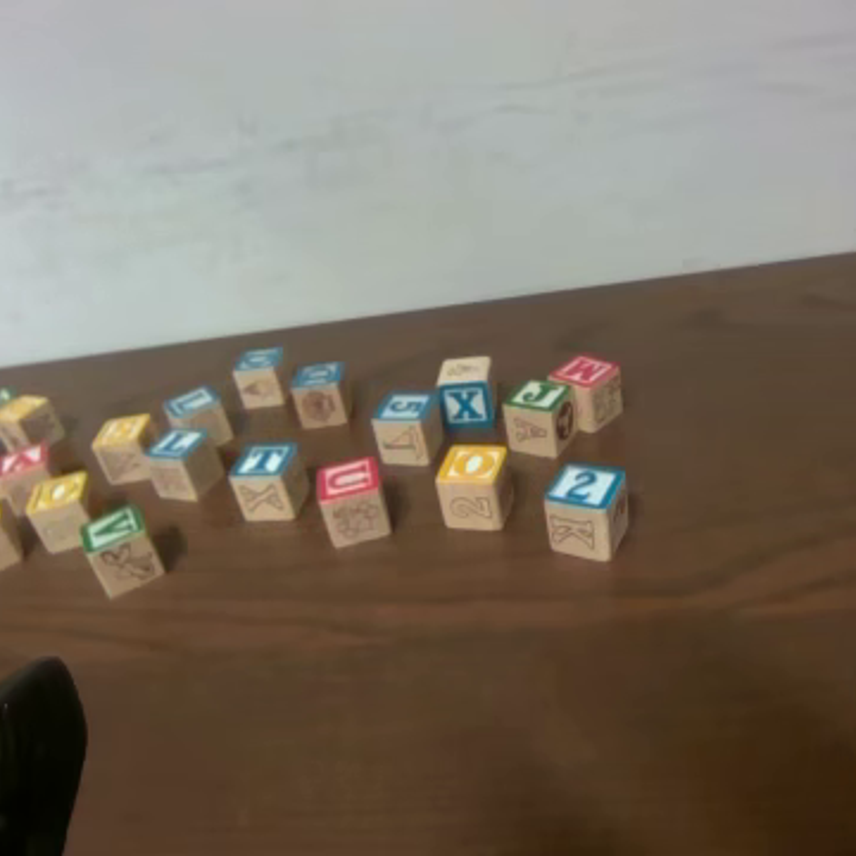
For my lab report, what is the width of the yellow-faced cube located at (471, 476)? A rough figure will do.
0.04 metres
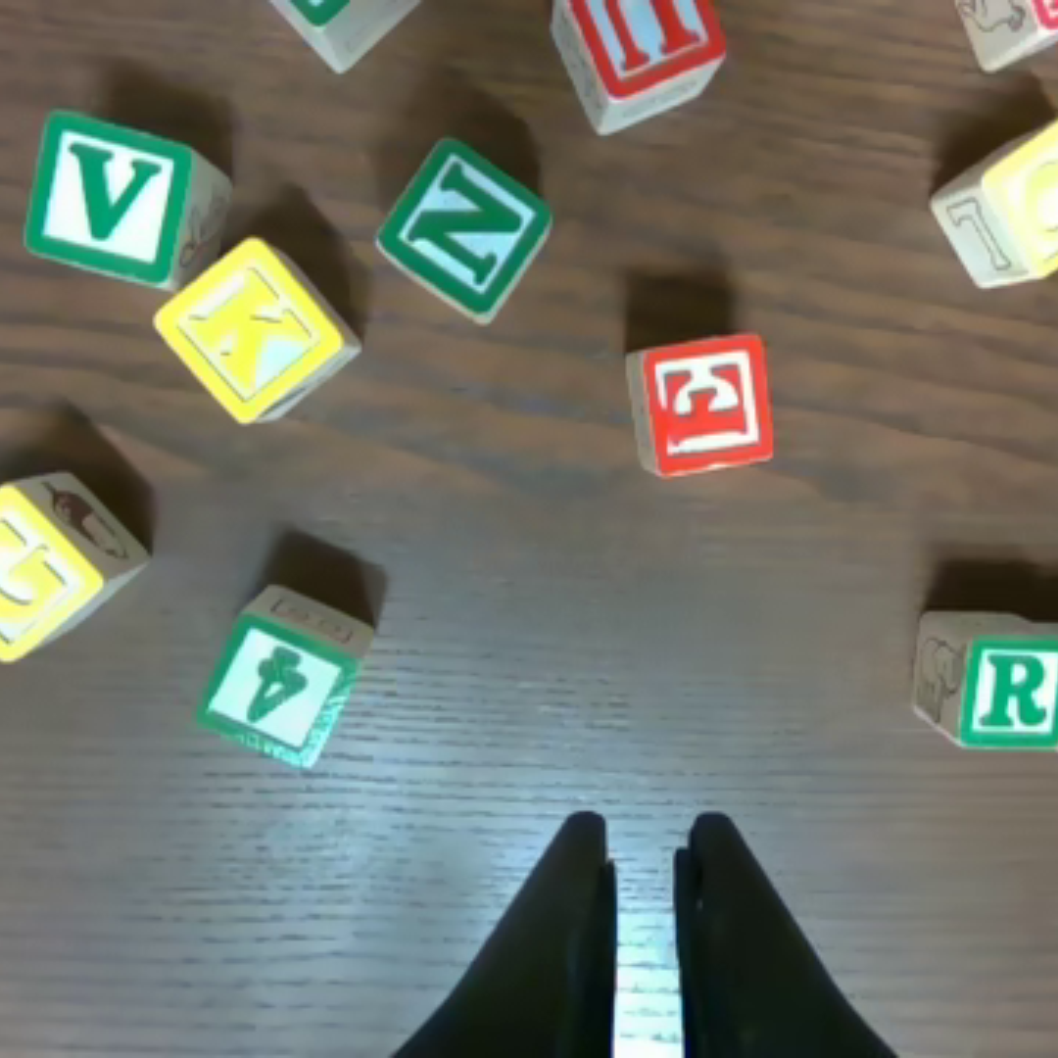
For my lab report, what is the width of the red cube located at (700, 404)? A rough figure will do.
0.03 metres
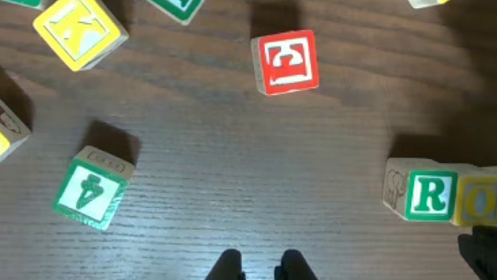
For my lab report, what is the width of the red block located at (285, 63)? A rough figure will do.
0.03 metres
